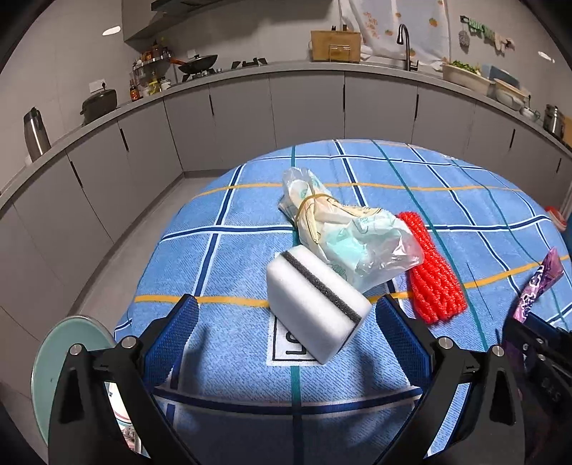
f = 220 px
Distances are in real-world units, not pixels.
[INFO] distance the spot at (185, 393) to the spot at (366, 107): 134 cm
[INFO] depth reading for the spot at (241, 74): 102 cm
[INFO] further back: the spot at (134, 91) or the spot at (366, 107): The spot at (134, 91)
[INFO] greater camera distance (the spot at (255, 331), the spot at (131, 94)): The spot at (131, 94)
[INFO] depth at the spot at (185, 393): 10 cm
[INFO] the spot at (410, 338) camera depth: 7 cm
